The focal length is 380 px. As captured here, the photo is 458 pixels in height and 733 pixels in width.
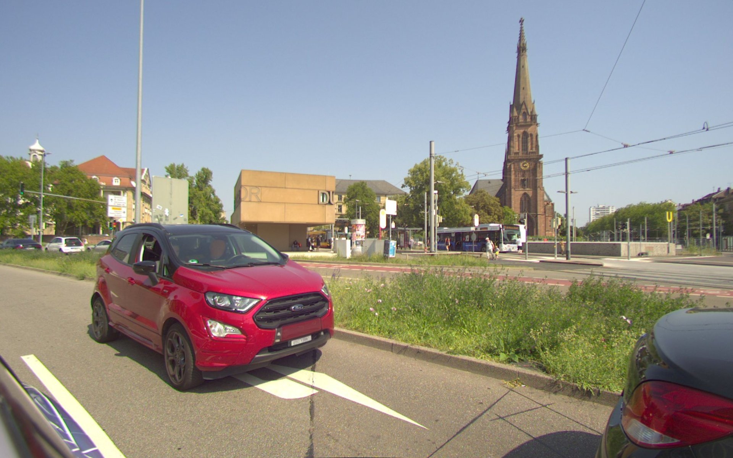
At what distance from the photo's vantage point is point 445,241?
46505 millimetres

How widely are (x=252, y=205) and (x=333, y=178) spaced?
8447 millimetres

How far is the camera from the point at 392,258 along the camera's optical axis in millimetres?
20591

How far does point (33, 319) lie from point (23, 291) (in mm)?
5137

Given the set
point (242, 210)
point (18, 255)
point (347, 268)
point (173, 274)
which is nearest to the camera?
point (173, 274)

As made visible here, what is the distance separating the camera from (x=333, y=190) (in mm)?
38388

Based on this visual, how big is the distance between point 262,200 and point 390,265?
19907mm

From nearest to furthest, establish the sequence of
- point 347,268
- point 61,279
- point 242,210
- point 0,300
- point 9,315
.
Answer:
1. point 9,315
2. point 0,300
3. point 61,279
4. point 347,268
5. point 242,210

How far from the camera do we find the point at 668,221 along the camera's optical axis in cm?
3870

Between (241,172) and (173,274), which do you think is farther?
(241,172)

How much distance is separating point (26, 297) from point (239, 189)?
27.1m

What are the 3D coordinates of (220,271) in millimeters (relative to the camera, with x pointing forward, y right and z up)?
(3908, -1438, -441)

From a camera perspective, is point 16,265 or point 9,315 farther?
point 16,265

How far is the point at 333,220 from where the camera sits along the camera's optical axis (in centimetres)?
3824

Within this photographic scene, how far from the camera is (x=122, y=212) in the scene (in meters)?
42.8

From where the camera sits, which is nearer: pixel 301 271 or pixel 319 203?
pixel 301 271

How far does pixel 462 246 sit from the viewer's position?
1674 inches

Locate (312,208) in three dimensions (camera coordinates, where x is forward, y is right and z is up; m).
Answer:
(37.51, -4.76, 1.79)

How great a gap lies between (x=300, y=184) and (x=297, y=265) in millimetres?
33392

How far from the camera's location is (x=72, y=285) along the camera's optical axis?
11812mm

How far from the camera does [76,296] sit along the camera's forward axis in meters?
9.55

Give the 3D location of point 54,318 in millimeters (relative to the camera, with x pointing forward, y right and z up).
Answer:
(6832, -5494, -1589)

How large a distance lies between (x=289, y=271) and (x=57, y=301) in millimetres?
7765
